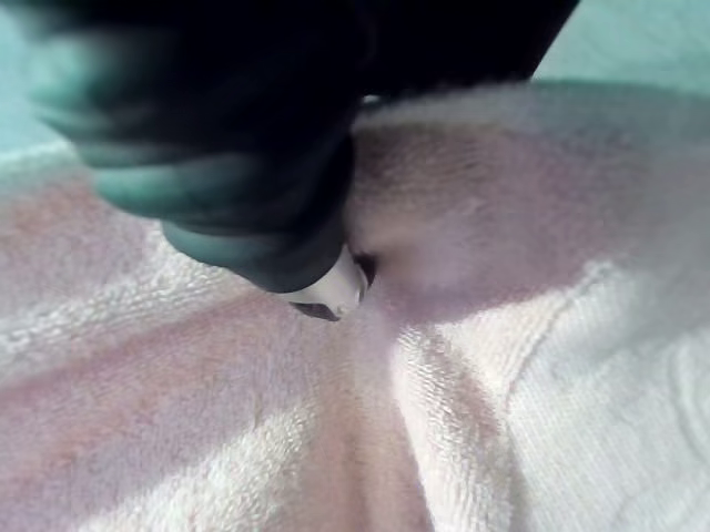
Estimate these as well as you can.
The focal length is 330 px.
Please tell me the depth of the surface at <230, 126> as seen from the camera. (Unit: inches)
1.8in.
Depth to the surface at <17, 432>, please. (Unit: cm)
I'd estimate 9.3cm.
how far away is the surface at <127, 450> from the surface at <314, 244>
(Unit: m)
That's roughly 0.084m.
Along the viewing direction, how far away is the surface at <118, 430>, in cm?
Close to 9.6cm.
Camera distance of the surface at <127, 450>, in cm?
Its depth is about 9.6cm.
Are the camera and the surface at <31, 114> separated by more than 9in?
no
